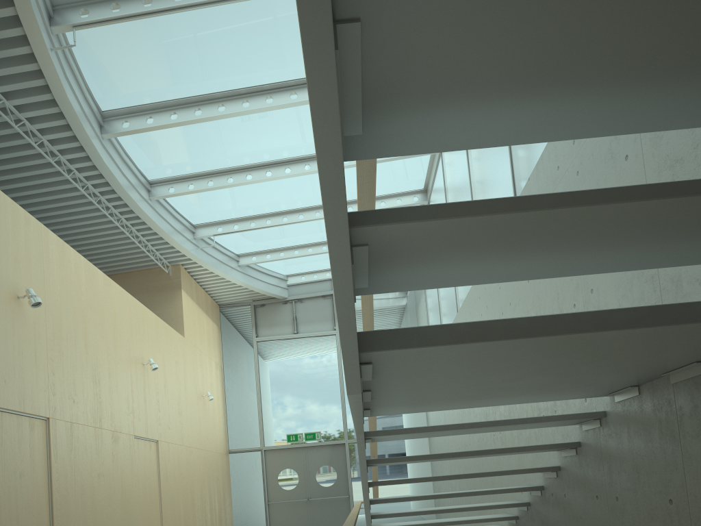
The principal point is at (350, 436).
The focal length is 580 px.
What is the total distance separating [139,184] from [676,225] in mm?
8746

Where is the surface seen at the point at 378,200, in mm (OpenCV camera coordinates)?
(504, -4305, 10576)

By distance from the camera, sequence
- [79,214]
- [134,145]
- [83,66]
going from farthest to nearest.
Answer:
[79,214]
[134,145]
[83,66]

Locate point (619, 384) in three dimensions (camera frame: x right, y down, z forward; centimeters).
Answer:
(141, -28, 306)

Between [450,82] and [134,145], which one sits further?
[134,145]

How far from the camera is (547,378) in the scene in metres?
2.65

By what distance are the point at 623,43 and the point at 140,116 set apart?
7.65 metres

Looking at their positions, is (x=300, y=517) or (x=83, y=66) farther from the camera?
(x=300, y=517)

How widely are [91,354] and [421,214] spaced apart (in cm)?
658

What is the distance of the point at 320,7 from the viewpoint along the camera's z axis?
834 mm

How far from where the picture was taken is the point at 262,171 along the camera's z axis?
8899 mm

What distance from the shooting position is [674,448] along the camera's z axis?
9.38ft

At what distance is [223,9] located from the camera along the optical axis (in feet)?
19.3

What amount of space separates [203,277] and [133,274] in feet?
4.82

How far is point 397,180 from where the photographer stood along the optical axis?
10.0 meters

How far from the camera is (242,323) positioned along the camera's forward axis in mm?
13964

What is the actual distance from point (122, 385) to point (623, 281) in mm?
6506

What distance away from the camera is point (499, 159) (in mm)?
5670

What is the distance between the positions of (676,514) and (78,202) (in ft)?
27.8

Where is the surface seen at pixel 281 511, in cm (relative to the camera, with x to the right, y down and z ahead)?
(-161, 173, 1362)

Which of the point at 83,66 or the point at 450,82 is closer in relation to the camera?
the point at 450,82

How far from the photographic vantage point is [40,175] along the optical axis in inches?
295

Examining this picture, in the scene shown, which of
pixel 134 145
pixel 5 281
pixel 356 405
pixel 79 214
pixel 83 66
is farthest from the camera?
pixel 79 214
